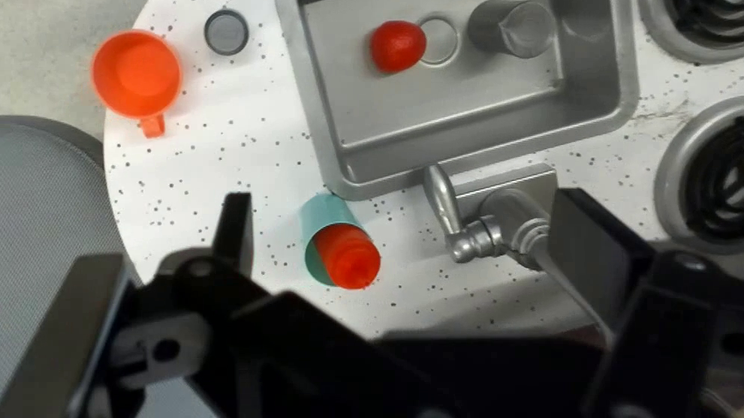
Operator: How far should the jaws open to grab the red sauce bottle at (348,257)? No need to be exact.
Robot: 34 millimetres.
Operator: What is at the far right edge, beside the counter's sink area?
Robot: Black coil stove burners.
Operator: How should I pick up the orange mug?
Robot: Grip it by its handle or rim.
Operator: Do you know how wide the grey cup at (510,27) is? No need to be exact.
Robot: 42 millimetres.
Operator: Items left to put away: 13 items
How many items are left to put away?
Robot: There are 13 items left to put away.
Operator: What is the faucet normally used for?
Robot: It is used to run water into the sink.
